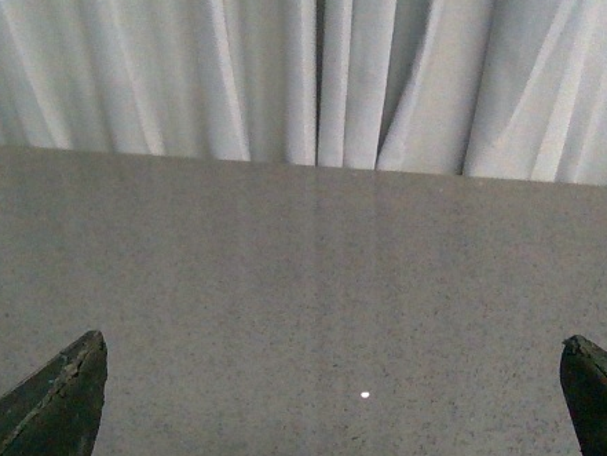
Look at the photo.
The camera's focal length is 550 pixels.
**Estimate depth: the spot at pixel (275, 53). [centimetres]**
Maybe 62.6 centimetres.

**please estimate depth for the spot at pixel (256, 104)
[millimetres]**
Its depth is about 671 millimetres.

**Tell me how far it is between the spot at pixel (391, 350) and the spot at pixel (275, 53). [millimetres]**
Estimated: 373 millimetres.

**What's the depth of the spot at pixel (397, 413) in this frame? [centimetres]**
Roughly 36.7 centimetres from the viewpoint.

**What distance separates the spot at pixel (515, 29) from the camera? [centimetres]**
53.3 centimetres from the camera.

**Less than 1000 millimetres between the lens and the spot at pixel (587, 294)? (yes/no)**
yes

